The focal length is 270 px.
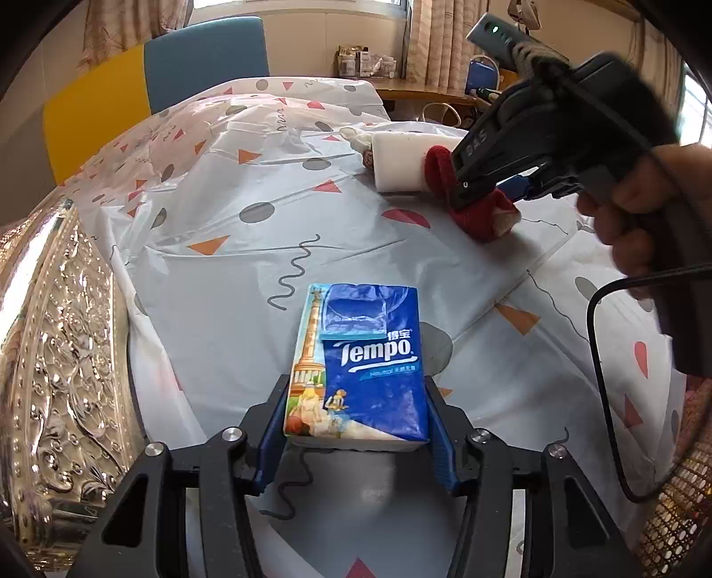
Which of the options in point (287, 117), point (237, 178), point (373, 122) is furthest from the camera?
point (373, 122)

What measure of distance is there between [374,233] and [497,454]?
0.17 metres

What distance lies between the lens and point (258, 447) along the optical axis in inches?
2.78

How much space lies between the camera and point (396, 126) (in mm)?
370

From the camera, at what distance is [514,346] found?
138 mm

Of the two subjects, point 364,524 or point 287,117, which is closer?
point 364,524

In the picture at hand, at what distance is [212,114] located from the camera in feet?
0.95

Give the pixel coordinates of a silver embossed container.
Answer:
(54, 356)

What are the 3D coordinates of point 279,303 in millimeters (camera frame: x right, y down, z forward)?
(-43, -4, 155)

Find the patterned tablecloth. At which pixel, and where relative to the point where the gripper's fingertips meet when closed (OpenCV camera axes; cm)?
(223, 267), offset (-9.0, -6.4, 4.2)

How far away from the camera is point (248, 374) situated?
0.416 feet

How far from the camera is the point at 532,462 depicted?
0.06 metres

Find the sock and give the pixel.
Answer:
[483, 222]

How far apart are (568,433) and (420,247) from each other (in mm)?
157

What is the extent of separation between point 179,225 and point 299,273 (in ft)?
0.43

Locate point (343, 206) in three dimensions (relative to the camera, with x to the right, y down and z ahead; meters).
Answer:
(-0.008, -0.087, 0.218)

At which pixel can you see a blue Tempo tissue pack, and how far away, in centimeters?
[370,369], 10.4 centimeters

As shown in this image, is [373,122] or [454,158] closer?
[454,158]

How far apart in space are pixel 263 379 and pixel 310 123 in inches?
14.84

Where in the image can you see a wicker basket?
[677, 511]

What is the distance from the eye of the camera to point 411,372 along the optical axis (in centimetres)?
10.3

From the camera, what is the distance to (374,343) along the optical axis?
11.1 centimetres
